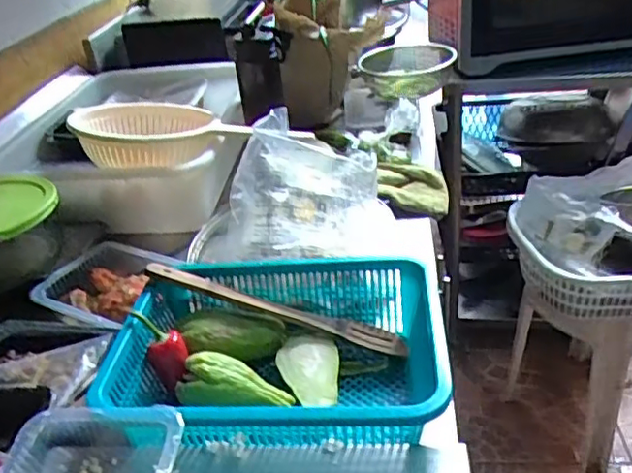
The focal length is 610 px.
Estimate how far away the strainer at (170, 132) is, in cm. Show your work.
Endpoints: (68, 128), (253, 128)
True span ≈ 26.7 cm
Span in pixels = 253 - 68 = 185 px
Distance = focal length · true span / span in pixels = 610 · 26.7 / 185 = 88.0 cm
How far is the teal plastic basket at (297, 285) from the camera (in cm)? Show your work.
Endpoints: (88, 392), (452, 392)
True span ≈ 36.6 cm
Span in pixels = 452 - 88 = 364 px
Distance = focal length · true span / span in pixels = 610 · 36.6 / 364 = 61.3 cm
